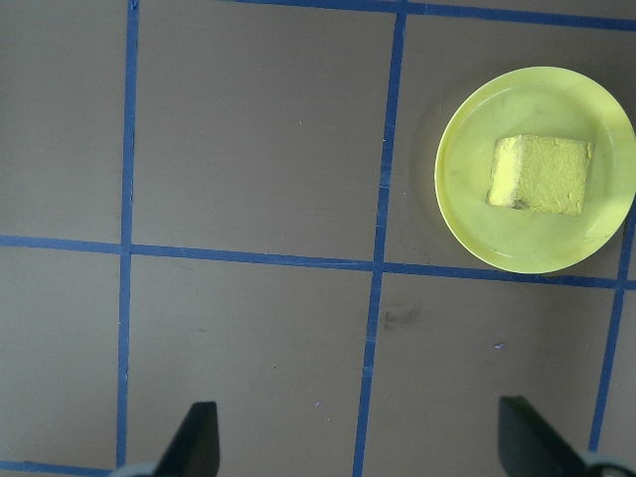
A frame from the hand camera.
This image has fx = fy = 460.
- Is point column 381, row 252 less than 80 cm from the camera?
- Yes.
- Tell me the distance from the camera to the yellow block at column 542, row 174. Give it in centimeters.
- 36.9 cm.
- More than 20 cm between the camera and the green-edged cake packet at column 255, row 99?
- The camera can't see the green-edged cake packet from here.
- Please tell me the depth of the yellow plate at column 467, row 199 as seen from the camera. Give it in centimeters.
- 43.1 cm.
